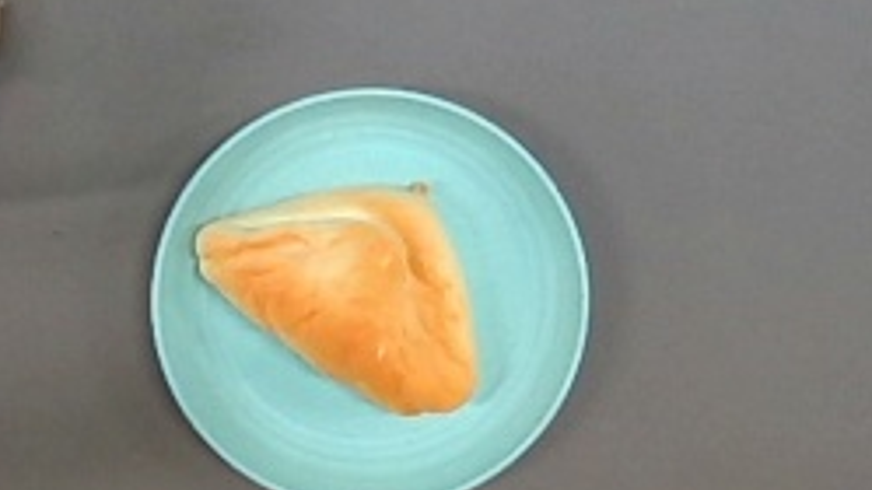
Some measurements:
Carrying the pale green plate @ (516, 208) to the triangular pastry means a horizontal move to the left in the frame.
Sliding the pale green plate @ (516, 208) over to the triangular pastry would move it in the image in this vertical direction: down.
